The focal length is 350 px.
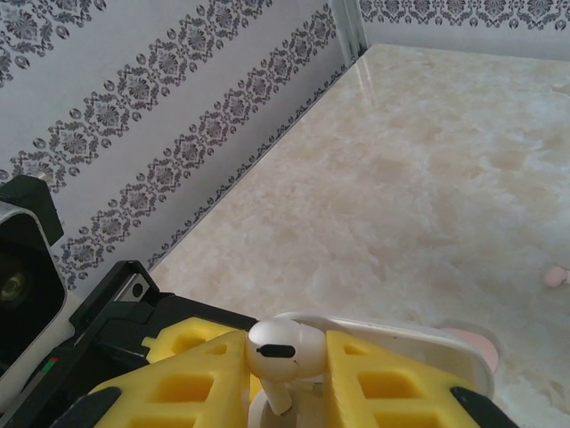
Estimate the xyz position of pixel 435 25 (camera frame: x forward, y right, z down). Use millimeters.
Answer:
(609, 265, -337)

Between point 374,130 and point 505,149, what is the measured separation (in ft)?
0.625

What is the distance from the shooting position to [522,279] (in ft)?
1.171

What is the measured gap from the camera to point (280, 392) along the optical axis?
9.8 cm

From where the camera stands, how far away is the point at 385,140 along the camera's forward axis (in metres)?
0.547

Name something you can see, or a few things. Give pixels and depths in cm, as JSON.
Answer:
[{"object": "pink earbud", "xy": [557, 277], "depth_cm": 33.6}, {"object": "white earbud", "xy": [278, 350], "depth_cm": 8.2}]

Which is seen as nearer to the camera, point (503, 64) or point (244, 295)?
point (244, 295)

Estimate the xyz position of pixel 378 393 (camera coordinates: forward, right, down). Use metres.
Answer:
(0.072, 0.019, 0.036)

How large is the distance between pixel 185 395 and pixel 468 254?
0.394m

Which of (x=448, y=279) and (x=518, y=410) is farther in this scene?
(x=448, y=279)

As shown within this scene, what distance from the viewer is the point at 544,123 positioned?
0.453 m

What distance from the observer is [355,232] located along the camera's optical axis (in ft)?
1.538

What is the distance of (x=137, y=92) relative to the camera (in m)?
0.521

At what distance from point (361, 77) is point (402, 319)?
477mm

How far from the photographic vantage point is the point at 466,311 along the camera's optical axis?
0.360 m

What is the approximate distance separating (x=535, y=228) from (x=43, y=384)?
446 millimetres

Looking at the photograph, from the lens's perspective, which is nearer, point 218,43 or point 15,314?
point 15,314

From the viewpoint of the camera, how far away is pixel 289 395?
0.102m
